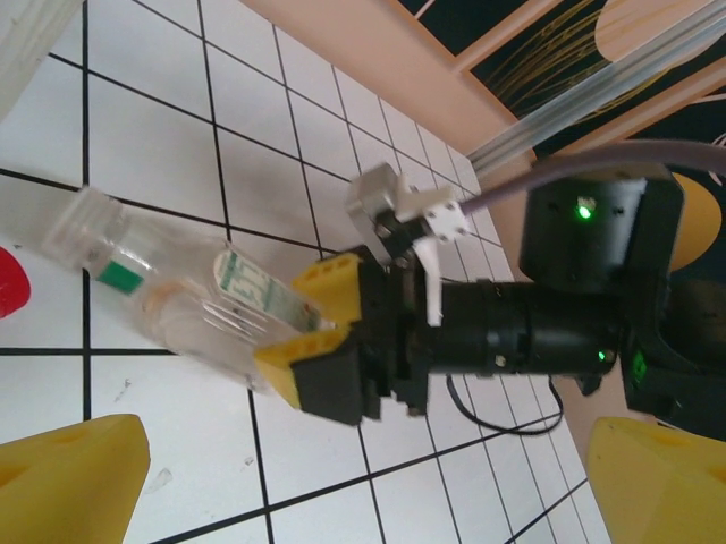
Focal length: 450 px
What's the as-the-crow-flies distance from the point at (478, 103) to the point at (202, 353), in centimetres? about 68.1 centimetres
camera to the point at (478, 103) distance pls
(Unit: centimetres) about 77.1 centimetres
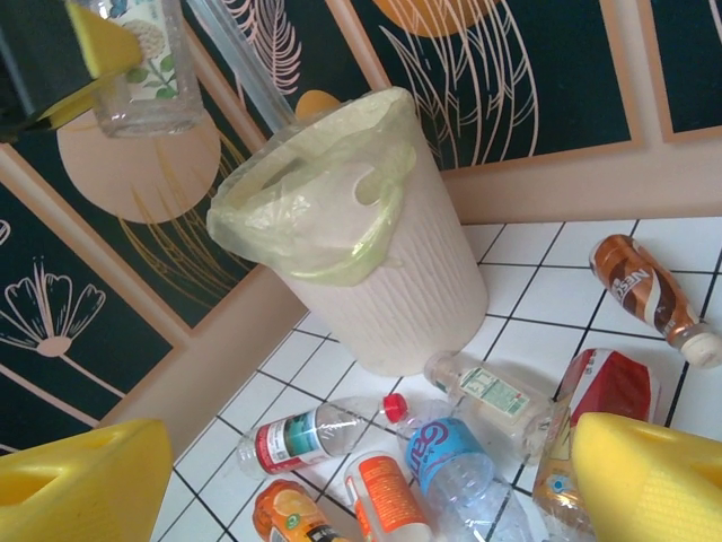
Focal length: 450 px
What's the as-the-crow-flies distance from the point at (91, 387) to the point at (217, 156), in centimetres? about 44.4 centimetres
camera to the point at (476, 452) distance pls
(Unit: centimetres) about 39.7 centimetres
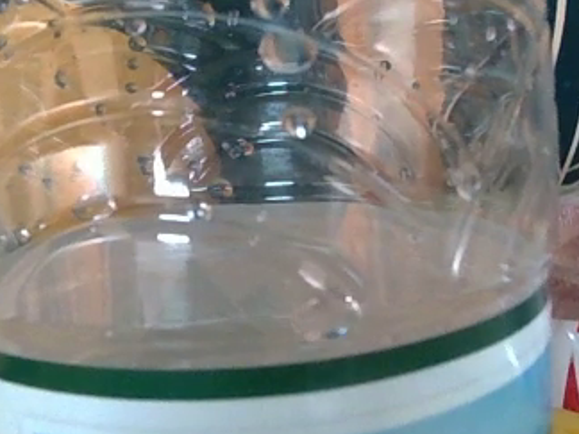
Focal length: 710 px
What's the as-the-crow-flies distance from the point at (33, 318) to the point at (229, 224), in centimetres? about 1.9 centimetres
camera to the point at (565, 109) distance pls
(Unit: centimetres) about 29.5 centimetres
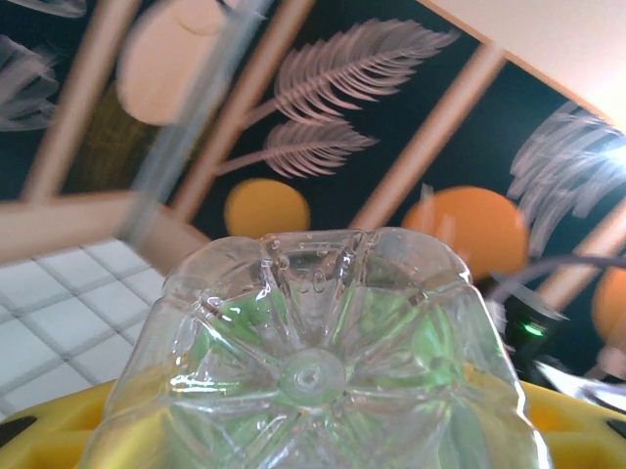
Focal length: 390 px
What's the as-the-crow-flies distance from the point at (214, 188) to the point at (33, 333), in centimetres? about 42.0 centimetres
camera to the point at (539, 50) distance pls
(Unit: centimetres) about 62.4 centimetres
